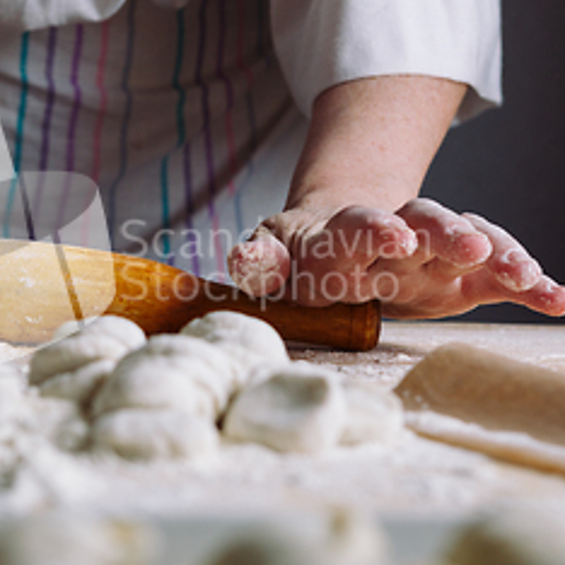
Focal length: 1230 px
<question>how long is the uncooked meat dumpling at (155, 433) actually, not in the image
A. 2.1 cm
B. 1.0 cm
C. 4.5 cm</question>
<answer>C</answer>
